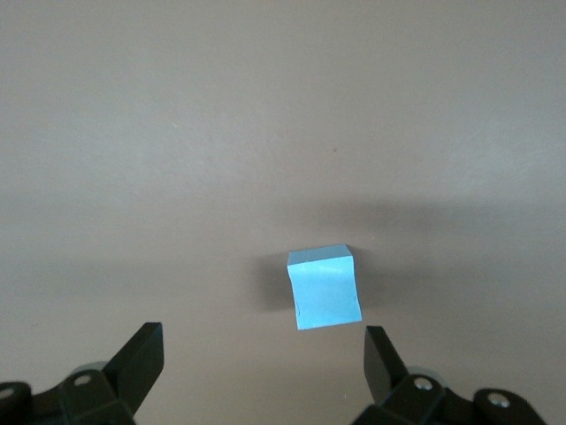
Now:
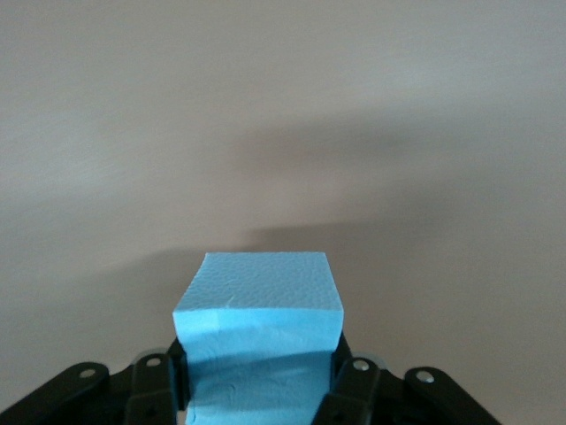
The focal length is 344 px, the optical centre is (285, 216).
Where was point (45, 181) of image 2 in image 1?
[357, 183]
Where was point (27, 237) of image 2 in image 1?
[336, 213]
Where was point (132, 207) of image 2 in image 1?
[399, 210]
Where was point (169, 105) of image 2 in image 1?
[439, 156]
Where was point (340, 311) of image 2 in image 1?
moved
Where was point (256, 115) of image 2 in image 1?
[488, 173]
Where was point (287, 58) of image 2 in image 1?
[516, 144]
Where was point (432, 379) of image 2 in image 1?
on the gripper
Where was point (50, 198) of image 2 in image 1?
[356, 193]
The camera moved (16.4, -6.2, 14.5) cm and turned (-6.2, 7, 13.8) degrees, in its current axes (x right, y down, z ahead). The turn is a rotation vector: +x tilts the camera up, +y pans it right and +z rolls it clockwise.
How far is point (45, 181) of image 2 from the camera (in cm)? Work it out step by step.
Match in image 1: (357, 183)
Lens distortion: small
With the camera's turn undone = (357, 183) rotated by (6.2, -7, -13.8) degrees = (301, 135)
Parallax in x = 301 − 45 = 256 px
Pixels from centre = 301 − 285 = 16 px
Depth = (focal length × move right − pixels from centre × move ahead) / parallax = (344 × 16.4 − 16 × 14.5) / 256 = (5641.6 − 232) / 256 = 5409.6 / 256 = 21.1 cm
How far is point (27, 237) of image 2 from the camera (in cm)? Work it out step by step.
Match in image 1: (336, 213)
Lens distortion: small
With the camera's turn undone = (336, 213) rotated by (6.2, -7, -13.8) degrees = (288, 169)
Parallax in x = 288 − 27 = 261 px
Pixels from centre = 288 − 285 = 3 px
Depth = (focal length × move right − pixels from centre × move ahead) / parallax = (344 × 16.4 − 3 × 14.5) / 261 = (5641.6 − 43.5) / 261 = 5598.1 / 261 = 21.4 cm
